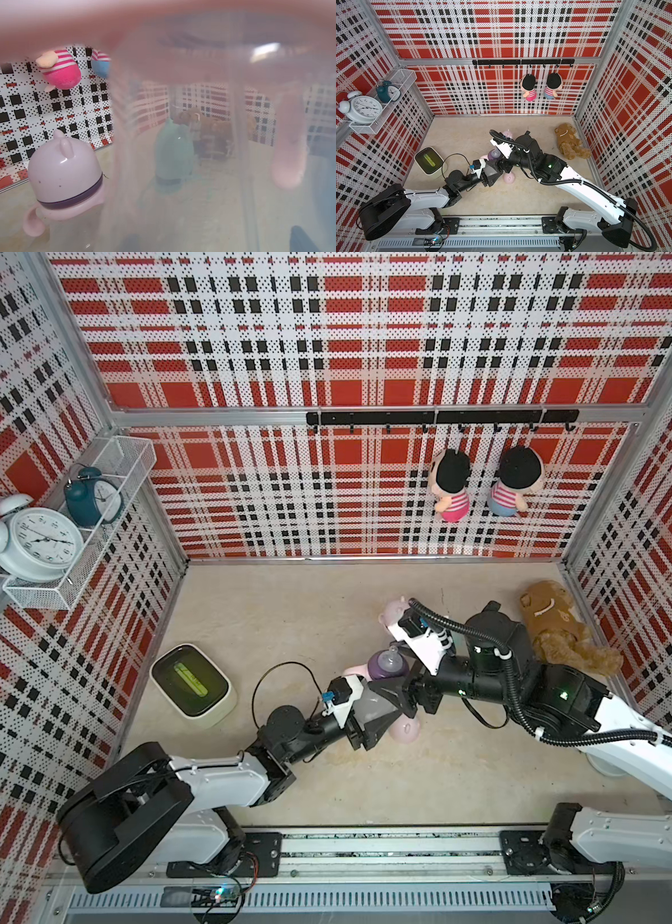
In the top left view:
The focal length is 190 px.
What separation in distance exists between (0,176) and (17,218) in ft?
0.628

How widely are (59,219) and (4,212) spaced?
28.1 centimetres

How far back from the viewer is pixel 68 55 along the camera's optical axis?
518mm

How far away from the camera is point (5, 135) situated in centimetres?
56.8

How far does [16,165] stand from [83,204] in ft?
1.451

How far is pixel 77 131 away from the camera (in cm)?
69.1

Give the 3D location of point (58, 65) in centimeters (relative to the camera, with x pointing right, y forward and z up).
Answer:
(-22.8, 49.3, 12.4)

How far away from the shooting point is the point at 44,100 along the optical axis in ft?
2.000

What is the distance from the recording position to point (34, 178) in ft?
0.802

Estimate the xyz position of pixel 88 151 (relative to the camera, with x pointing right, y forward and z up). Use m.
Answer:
(-0.091, 0.262, -0.028)

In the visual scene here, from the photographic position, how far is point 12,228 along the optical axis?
1.362 feet

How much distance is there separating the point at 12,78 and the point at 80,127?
199 mm

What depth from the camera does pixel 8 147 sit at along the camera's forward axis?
0.578 m

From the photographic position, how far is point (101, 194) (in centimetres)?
26.8

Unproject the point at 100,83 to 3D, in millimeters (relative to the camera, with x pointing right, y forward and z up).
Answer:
(-210, 705, 130)

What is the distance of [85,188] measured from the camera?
0.826ft
